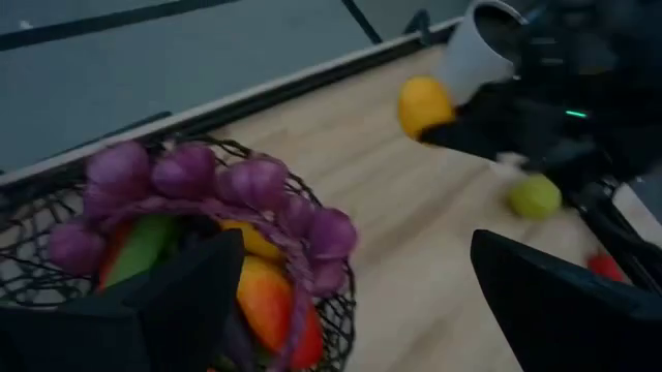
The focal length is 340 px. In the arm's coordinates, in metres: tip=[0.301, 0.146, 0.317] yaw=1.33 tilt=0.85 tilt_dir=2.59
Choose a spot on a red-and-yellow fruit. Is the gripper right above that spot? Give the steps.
Red-and-yellow fruit: pixel (265, 292)
Going straight down, the gripper lands at: (264, 312)
Offset right in the picture ≈ -0.001 m
Offset up in the picture ≈ 0.017 m
Picture right, in the arm's axes = (cos(yaw), sin(yaw)) = (cos(1.33), sin(1.33)) = (0.238, 0.971)
Picture up, in the arm's axes = (-sin(yaw), cos(yaw)) = (-0.971, 0.238)
Move = offset right × picture right + offset up × picture up = -0.001 × (0.238, 0.971) + 0.017 × (-0.971, 0.238) = (-0.017, 0.003) m
Target = tip + move = (0.301, 0.146) + (-0.017, 0.003) = (0.284, 0.149) m
Distance to move = √((-0.017)² + 0.003²) = 0.017 m
Lined up (within 0.02 m)? 0.017 < 0.02, so yes
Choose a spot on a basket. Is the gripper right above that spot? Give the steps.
Basket: pixel (37, 287)
Going straight down, the gripper lands at: (264, 312)
Offset right in the picture ≈ -0.203 m
Offset up in the picture ≈ 0.022 m
Picture right, in the arm's axes = (cos(yaw), sin(yaw)) = (cos(1.33), sin(1.33)) = (0.238, 0.971)
Picture up, in the arm's axes = (-sin(yaw), cos(yaw)) = (-0.971, 0.238)
Move = offset right × picture right + offset up × picture up = -0.203 × (0.238, 0.971) + 0.022 × (-0.971, 0.238) = (-0.070, -0.192) m
Target = tip + move = (0.301, 0.146) + (-0.070, -0.192) = (0.231, -0.046) m
Distance to move = √((-0.070)² + (-0.192)²) = 0.204 m
Lined up (within 0.02 m)? 0.204 ≥ 0.02, so no
